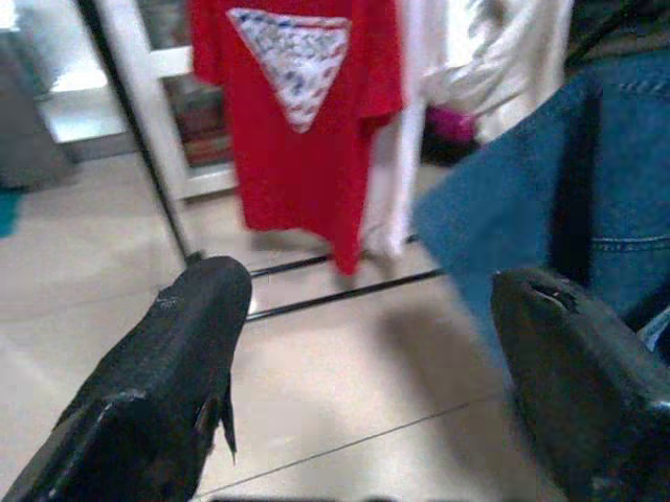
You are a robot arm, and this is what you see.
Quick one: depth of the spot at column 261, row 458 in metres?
roughly 0.798 m
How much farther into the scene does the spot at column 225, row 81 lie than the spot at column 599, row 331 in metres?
roughly 0.694 m
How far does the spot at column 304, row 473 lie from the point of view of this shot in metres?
roughly 0.780 m
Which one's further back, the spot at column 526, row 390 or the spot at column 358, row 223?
the spot at column 358, row 223
